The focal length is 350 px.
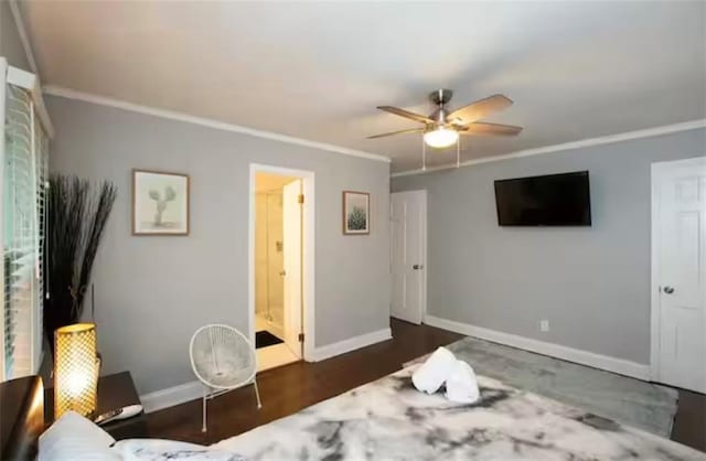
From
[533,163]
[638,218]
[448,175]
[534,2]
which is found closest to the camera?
[534,2]

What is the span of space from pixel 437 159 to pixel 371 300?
2.05 metres

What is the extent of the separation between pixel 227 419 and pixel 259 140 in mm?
2422

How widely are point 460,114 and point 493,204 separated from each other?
2716mm

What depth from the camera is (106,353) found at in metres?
2.58

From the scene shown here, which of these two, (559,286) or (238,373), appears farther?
(559,286)

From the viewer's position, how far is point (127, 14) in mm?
1549

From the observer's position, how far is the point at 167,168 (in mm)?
2855

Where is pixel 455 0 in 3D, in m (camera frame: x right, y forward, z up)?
(0.42, 1.46, 0.95)

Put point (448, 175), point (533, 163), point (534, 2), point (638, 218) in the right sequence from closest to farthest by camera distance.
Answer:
point (534, 2), point (638, 218), point (533, 163), point (448, 175)

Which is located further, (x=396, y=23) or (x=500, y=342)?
(x=500, y=342)

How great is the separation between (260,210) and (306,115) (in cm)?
307

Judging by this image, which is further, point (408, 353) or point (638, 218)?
point (408, 353)

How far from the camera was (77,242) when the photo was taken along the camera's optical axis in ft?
7.69

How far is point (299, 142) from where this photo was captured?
3.69 metres

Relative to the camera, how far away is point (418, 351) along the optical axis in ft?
14.0

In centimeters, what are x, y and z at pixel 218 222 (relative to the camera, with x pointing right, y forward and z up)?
(-120, 315, 7)

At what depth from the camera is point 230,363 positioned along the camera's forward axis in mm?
2879

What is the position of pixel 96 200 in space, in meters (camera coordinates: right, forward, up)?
(-1.85, 2.54, 0.22)

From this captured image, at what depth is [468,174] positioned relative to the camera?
4.80 metres

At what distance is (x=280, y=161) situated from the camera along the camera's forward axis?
3.56 m

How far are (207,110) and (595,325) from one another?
4.28m

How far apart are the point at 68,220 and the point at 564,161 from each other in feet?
14.8
